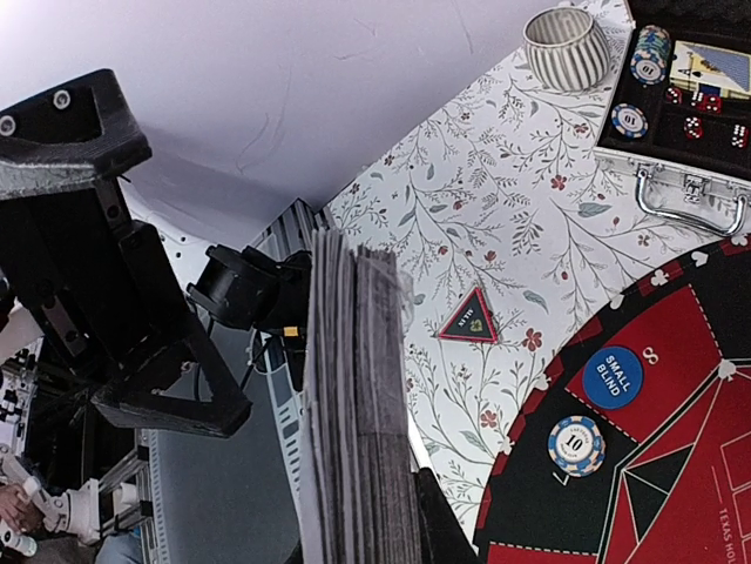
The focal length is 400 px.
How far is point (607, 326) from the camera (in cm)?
28.5
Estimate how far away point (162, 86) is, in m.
0.446
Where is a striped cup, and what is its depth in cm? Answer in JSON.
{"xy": [554, 53], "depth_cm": 34.6}
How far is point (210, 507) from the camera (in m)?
0.470
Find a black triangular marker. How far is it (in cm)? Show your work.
Position in the image: (471, 323)
Edges: (467, 340), (470, 293)
Size in pixels = √((470 − 467)² + (340 − 293)²) = 47 px
Actual size ≈ 4.6 cm
Depth = focal length × actual size ÷ size in pixels = 400 × 4.6 ÷ 47 = 39.1 cm
